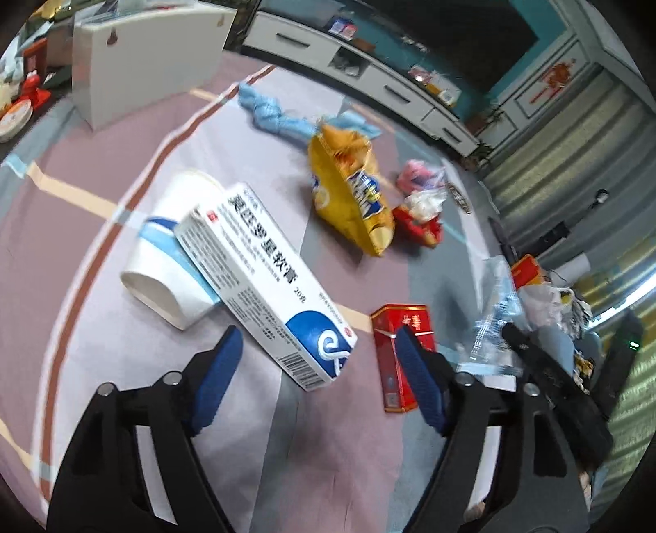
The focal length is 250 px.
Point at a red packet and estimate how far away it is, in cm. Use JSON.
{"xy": [390, 317], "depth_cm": 19.4}
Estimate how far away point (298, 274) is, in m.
0.149
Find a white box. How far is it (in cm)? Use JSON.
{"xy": [231, 238], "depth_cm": 12.1}
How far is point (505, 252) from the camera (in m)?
1.628
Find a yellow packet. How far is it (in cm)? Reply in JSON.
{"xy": [349, 200], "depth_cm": 19.8}
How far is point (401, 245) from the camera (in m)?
0.279
